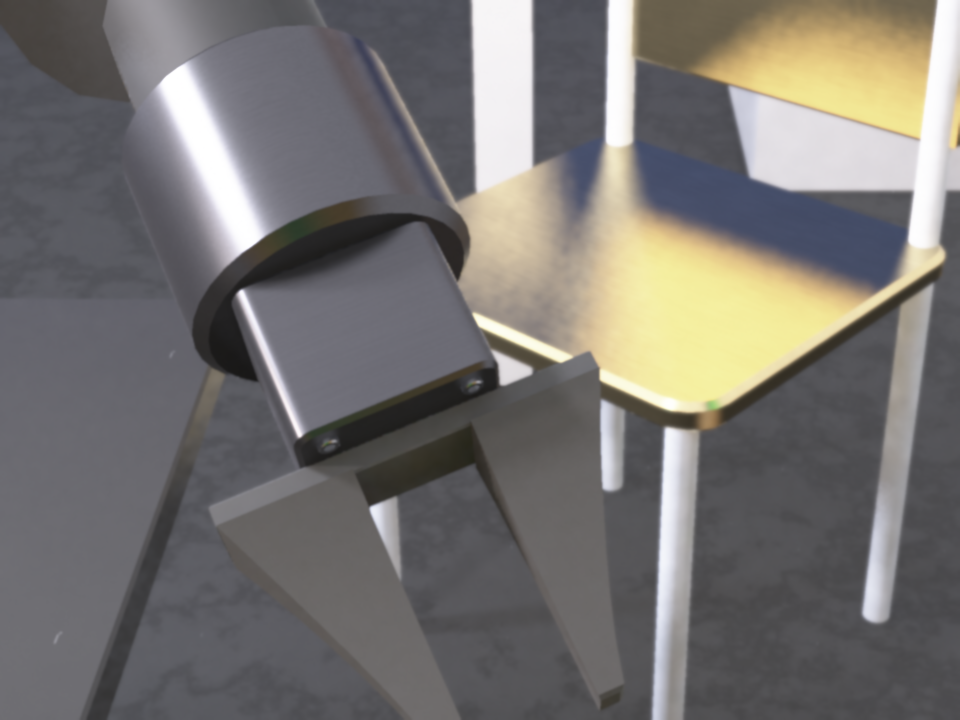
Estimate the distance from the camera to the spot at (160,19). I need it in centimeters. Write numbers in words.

Forty-one centimetres

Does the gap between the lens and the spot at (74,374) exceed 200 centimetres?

No

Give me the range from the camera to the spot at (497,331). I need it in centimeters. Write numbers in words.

One hundred forty-nine centimetres

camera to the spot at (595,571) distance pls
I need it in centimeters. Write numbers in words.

Thirty-six centimetres

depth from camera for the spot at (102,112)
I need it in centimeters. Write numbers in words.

Three hundred eighteen centimetres

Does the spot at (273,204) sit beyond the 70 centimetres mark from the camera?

No

